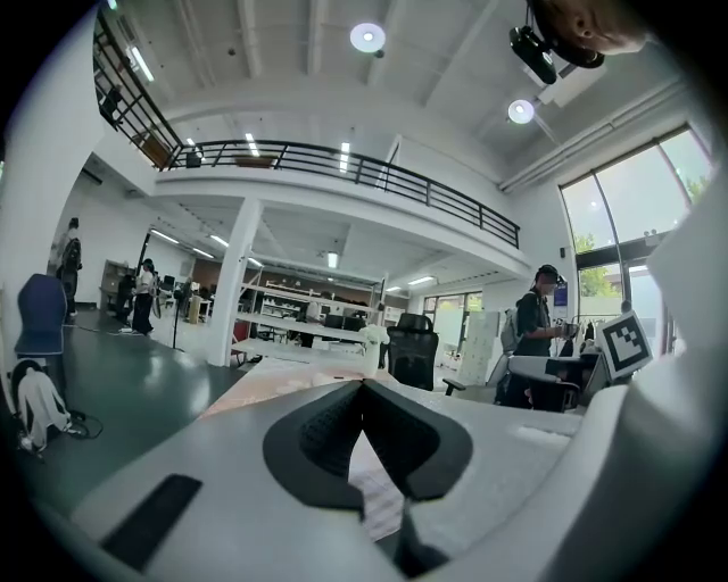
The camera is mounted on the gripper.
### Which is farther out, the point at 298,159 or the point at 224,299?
the point at 298,159

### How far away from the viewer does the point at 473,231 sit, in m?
2.5m

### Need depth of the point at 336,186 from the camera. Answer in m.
2.1m

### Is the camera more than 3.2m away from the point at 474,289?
yes

